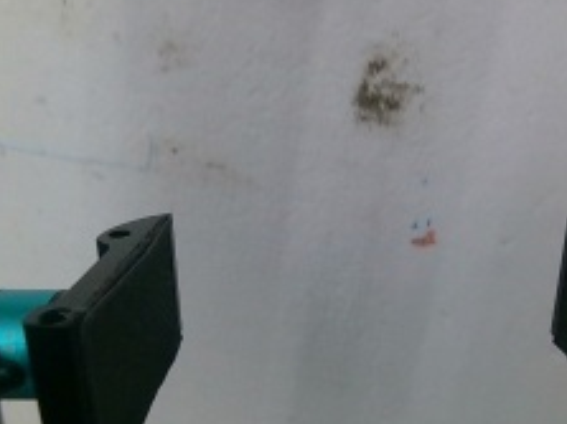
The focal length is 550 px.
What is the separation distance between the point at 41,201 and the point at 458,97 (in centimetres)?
15.8

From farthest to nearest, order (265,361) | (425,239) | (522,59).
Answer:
(265,361) > (425,239) > (522,59)

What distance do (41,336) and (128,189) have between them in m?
0.14

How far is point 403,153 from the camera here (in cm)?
18.7

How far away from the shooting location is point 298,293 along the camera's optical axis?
20.7 cm

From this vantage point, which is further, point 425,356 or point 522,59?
point 425,356

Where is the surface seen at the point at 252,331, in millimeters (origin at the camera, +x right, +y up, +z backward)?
(-12, -47, -215)

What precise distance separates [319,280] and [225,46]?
89mm

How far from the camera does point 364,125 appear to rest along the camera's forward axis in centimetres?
18.7

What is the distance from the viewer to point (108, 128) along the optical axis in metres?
0.20

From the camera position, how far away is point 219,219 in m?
0.20

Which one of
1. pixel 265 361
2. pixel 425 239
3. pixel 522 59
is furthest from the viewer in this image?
pixel 265 361

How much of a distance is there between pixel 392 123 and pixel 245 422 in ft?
0.44

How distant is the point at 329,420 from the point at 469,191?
107 mm

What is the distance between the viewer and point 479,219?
189 mm

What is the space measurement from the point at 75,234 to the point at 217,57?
0.291 ft

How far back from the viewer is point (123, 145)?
0.666 feet

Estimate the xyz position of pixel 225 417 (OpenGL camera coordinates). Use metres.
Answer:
(-0.024, -0.085, -0.227)

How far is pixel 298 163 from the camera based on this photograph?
194mm

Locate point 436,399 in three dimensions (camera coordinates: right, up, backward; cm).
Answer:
(6.0, -7.3, -21.0)

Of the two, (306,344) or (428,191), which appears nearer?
(428,191)

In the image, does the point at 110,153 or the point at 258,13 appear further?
the point at 110,153

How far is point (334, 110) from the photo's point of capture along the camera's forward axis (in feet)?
0.61
